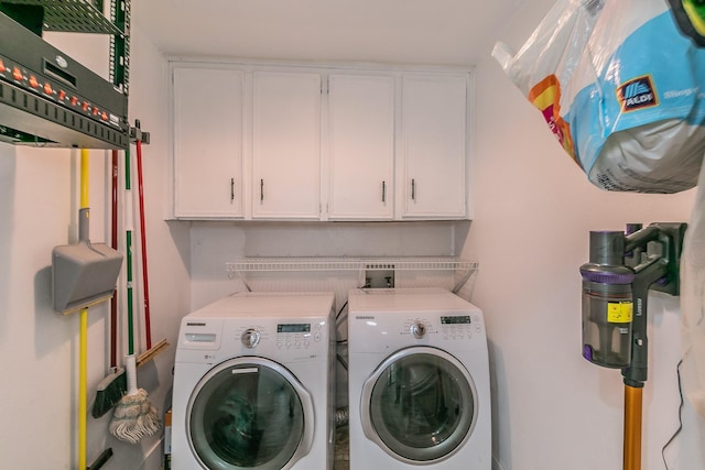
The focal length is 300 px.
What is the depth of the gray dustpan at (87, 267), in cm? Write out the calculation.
Edges: (84, 207), (84, 307)
Actual span ≈ 34.6 cm
Span in the image = 307 - 207 = 100 px
Depth = focal length × actual span / span in the image = 300 × 34.6 / 100 = 103.8 cm
